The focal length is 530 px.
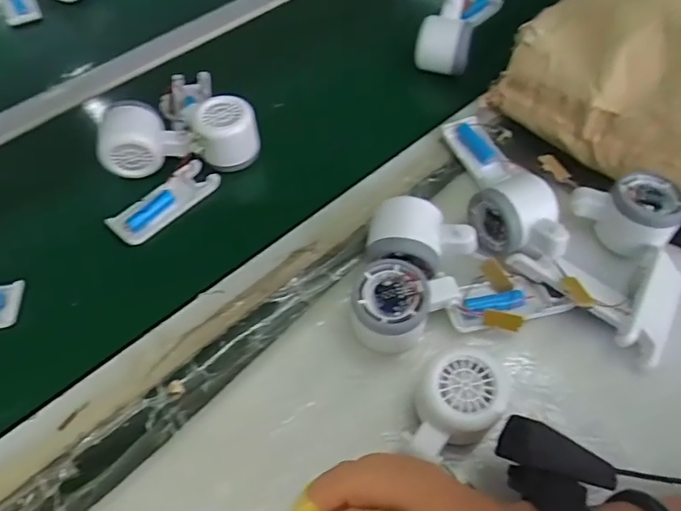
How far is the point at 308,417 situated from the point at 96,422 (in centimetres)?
15.7

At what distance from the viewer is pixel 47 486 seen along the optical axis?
36.4cm

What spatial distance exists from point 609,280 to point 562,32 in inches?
9.47

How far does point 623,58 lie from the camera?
48.5 centimetres

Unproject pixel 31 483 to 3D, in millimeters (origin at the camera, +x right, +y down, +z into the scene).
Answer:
(-215, 158, 365)

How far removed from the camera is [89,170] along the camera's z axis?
57.0 cm

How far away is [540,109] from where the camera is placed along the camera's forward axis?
1.690 feet

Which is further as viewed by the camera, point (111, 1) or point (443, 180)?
point (111, 1)

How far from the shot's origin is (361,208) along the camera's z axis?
0.494 metres

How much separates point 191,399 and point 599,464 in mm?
283

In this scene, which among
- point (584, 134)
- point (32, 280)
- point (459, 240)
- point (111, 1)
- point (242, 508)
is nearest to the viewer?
point (242, 508)

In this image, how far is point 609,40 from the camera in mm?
494

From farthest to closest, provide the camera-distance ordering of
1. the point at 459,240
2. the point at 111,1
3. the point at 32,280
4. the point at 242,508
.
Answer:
the point at 111,1
the point at 32,280
the point at 459,240
the point at 242,508

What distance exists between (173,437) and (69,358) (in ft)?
0.785

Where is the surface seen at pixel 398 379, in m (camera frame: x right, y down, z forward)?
(0.043, 0.092, 0.389)

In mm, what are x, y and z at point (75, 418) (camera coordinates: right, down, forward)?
(-197, 122, 392)

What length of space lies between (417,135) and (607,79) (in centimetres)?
18.4

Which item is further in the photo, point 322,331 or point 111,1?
point 111,1

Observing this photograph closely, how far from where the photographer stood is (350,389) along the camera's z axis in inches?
15.58

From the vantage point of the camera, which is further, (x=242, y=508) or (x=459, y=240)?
(x=459, y=240)

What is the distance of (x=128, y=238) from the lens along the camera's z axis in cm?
48.0

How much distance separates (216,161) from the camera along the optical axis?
50.7 centimetres

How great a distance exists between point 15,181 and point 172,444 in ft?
1.168
